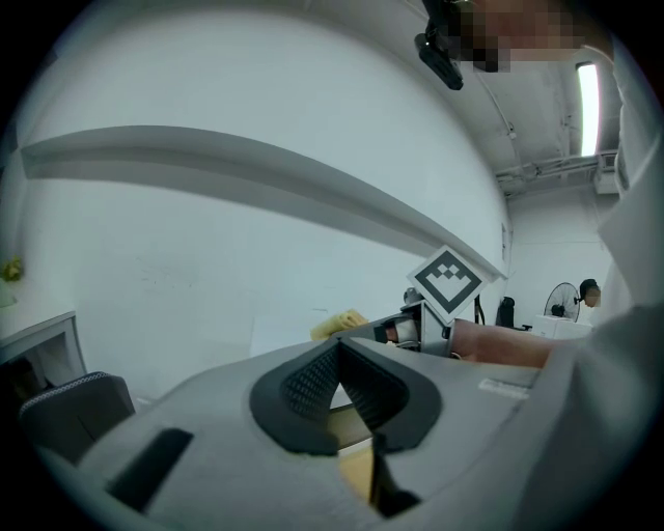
Operator: What's the camera's distance to the cloth at [337, 324]? Answer in a sentence.
Robot: The cloth at [337, 324] sits about 18.9 centimeters away.
Operator: What's the camera's distance to the point at [363, 332]? Answer in a sentence.
Robot: The point at [363, 332] sits about 16.7 centimeters away.
Operator: What's the camera's distance to the point at [308, 315]? Answer in a sentence.
Robot: The point at [308, 315] sits about 61.0 centimeters away.
Operator: What's the camera's distance to the point at [340, 131]? Answer in a sentence.
Robot: The point at [340, 131] sits about 47.7 centimeters away.
Operator: What's the camera's distance to the point at [381, 282]? Answer in a sentence.
Robot: The point at [381, 282] sits about 77.2 centimeters away.
Operator: What's the camera's distance to the point at [279, 154]? Answer in a sentence.
Robot: The point at [279, 154] sits about 42.9 centimeters away.
Operator: Out of the point at [328, 130] and the point at [367, 259], which is closer in? Tell me briefly.
Robot: Closer: the point at [328, 130]
